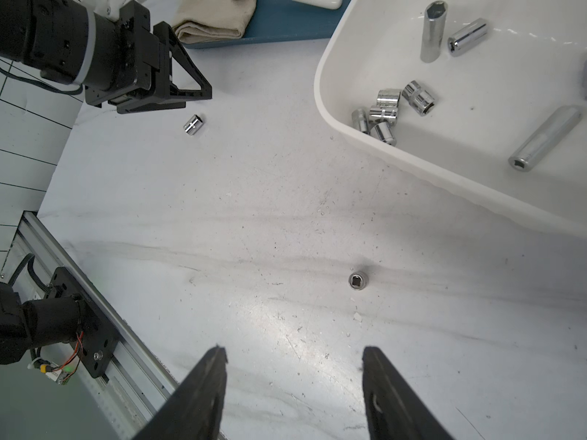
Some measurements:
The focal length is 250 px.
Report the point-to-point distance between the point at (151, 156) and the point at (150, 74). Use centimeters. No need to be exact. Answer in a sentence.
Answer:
The straight-line distance between the point at (151, 156) and the point at (150, 74) is 20 cm.
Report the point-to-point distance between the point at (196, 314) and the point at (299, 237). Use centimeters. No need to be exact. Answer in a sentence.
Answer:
The straight-line distance between the point at (196, 314) and the point at (299, 237) is 16 cm.
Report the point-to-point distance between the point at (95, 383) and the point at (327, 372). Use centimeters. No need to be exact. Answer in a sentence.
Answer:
The straight-line distance between the point at (95, 383) and the point at (327, 372) is 36 cm.
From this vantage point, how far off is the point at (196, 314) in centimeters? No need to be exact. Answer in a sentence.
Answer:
The camera's distance to the point at (196, 314) comes out to 31 cm.
